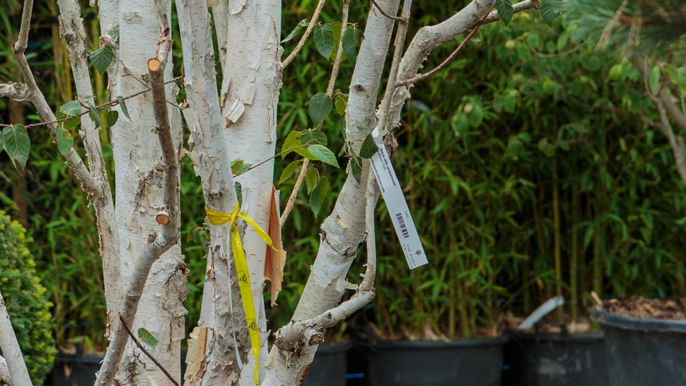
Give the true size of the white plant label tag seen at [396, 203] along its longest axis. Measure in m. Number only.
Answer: 0.17
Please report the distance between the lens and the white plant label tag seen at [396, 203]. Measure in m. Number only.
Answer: 2.47
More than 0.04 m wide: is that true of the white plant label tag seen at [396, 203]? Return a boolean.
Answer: False
